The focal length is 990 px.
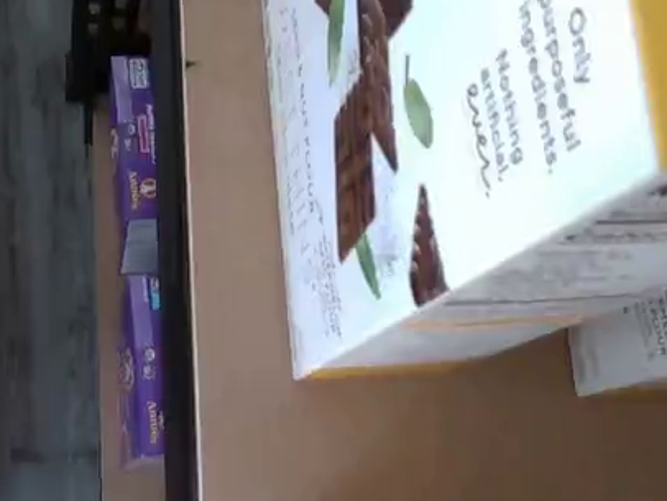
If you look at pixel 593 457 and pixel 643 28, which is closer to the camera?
pixel 643 28

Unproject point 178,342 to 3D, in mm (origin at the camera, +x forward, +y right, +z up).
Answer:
(325, -51, -31)

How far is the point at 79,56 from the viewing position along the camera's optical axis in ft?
3.125

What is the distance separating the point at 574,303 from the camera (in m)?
0.205

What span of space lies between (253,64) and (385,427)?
0.412 feet

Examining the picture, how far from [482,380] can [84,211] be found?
0.782 m

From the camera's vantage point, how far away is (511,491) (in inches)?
12.25

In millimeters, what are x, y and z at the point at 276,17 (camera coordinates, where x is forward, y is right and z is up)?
(308, -18, 72)

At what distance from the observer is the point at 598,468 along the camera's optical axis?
32.0 cm

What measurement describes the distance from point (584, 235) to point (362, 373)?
0.154 meters

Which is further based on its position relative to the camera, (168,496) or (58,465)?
(58,465)

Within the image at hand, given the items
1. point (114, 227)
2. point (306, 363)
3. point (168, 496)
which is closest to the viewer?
point (306, 363)

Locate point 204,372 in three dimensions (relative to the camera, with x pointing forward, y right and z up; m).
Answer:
(0.297, -0.039, -0.037)

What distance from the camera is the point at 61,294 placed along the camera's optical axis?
1001 millimetres

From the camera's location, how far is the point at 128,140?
30.51 inches

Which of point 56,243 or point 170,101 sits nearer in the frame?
point 170,101

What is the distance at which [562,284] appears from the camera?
0.185m

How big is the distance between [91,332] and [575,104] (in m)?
0.912

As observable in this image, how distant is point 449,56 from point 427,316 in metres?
0.057

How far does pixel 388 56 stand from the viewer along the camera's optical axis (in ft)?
0.669

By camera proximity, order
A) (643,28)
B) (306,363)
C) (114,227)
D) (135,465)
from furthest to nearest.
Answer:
1. (114,227)
2. (135,465)
3. (306,363)
4. (643,28)

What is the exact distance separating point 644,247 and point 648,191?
1.30 inches

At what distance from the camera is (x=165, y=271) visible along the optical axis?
13.80 inches
